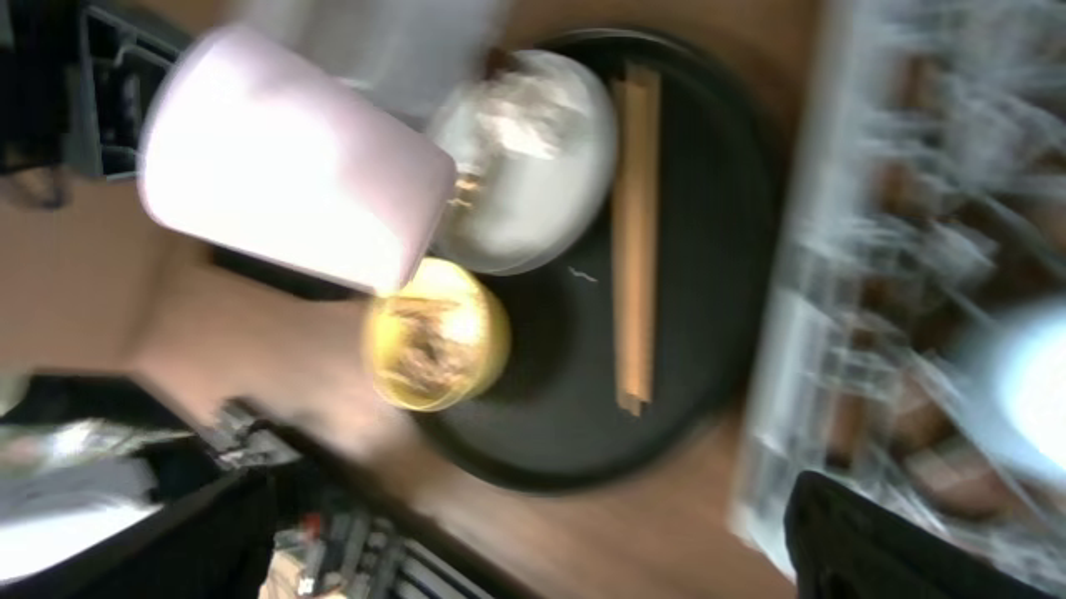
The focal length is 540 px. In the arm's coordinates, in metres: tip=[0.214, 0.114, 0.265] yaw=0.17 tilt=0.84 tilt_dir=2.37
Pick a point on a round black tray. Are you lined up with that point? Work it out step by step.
Round black tray: pixel (542, 438)
Where the gripper would land if it went straight down: (749, 449)
Gap right in the picture: about -0.170 m
Gap up in the picture: about -0.001 m
Picture right, in the arm's axes = (cos(yaw), sin(yaw)) = (cos(0.17), sin(0.17)) = (0.986, 0.169)
Picture up, in the arm's axes = (-sin(yaw), cos(yaw)) = (-0.169, 0.986)
Move = gap right * picture right + gap up * picture up = -0.170 * (0.986, 0.169) + (-0.001) * (-0.169, 0.986) = (-0.167, -0.030) m
Target = tip + move = (0.214, 0.114) + (-0.167, -0.030) = (0.047, 0.084) m
Length of the move = sqrt((-0.167)^2 + (-0.030)^2) = 0.170 m
Lined up (within 0.02 m)? 0.170 >= 0.02, so no
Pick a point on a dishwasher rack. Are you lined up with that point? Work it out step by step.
Dishwasher rack: pixel (935, 142)
Where the gripper would land if it went straight down: (749, 449)
Gap right in the picture: about 0.091 m
Gap up in the picture: about 0.158 m
Picture right, in the arm's axes = (cos(yaw), sin(yaw)) = (cos(0.17), sin(0.17)) = (0.986, 0.169)
Picture up, in the arm's axes = (-sin(yaw), cos(yaw)) = (-0.169, 0.986)
Move = gap right * picture right + gap up * picture up = 0.091 * (0.986, 0.169) + 0.158 * (-0.169, 0.986) = (0.063, 0.171) m
Target = tip + move = (0.214, 0.114) + (0.063, 0.171) = (0.277, 0.285) m
Length of the move = sqrt(0.063^2 + 0.171^2) = 0.182 m
Lined up (within 0.02 m)? 0.182 >= 0.02, so no
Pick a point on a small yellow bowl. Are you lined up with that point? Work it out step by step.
Small yellow bowl: pixel (442, 283)
Where the gripper would land if it went straight down: (749, 449)
Gap right in the picture: about -0.246 m
Gap up in the picture: about 0.122 m
Picture right, in the arm's axes = (cos(yaw), sin(yaw)) = (cos(0.17), sin(0.17)) = (0.986, 0.169)
Picture up, in the arm's axes = (-sin(yaw), cos(yaw)) = (-0.169, 0.986)
Move = gap right * picture right + gap up * picture up = -0.246 * (0.986, 0.169) + 0.122 * (-0.169, 0.986) = (-0.263, 0.079) m
Target = tip + move = (0.214, 0.114) + (-0.263, 0.079) = (-0.049, 0.193) m
Length of the move = sqrt((-0.263)^2 + 0.079^2) = 0.275 m
Lined up (within 0.02 m)? 0.275 >= 0.02, so no
